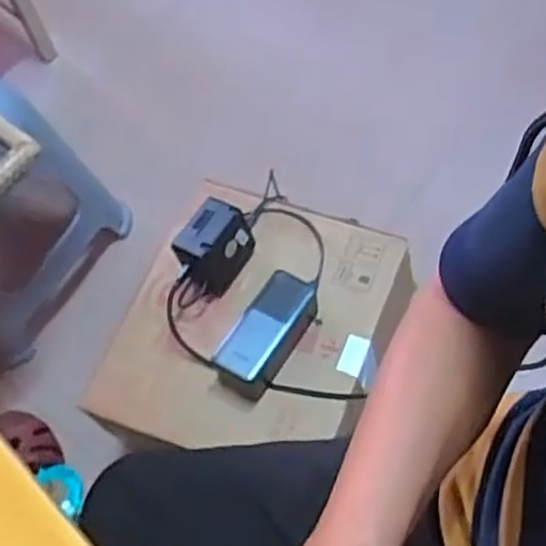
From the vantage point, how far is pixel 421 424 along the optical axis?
0.405 meters

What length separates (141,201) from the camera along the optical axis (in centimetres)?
167.4

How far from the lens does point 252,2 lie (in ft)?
5.713

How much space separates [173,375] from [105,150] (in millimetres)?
877

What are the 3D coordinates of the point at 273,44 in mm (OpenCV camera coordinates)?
(3, -512, 1751)

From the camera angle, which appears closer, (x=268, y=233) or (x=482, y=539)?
(x=482, y=539)

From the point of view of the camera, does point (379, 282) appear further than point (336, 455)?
Yes

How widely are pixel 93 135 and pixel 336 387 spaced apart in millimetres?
961

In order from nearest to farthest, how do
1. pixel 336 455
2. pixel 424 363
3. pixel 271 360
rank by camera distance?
pixel 424 363 < pixel 336 455 < pixel 271 360

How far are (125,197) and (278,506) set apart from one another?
1156 millimetres

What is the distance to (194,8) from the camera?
1.823 metres

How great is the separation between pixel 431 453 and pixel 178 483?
12.15 inches

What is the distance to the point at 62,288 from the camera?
3.669 feet

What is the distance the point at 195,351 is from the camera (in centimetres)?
85.9

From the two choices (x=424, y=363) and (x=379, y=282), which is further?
(x=379, y=282)

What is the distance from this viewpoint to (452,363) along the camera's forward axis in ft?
1.358

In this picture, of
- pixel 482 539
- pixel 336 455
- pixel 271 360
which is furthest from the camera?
pixel 271 360

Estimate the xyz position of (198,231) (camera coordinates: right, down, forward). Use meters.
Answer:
(-0.080, -0.044, 0.850)

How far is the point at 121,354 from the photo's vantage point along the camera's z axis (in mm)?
857

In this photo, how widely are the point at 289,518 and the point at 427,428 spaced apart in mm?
230

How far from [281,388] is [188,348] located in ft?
0.361

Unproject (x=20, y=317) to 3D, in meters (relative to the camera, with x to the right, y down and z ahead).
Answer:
(-0.329, 0.059, 1.048)

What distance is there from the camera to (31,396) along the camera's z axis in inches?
44.38
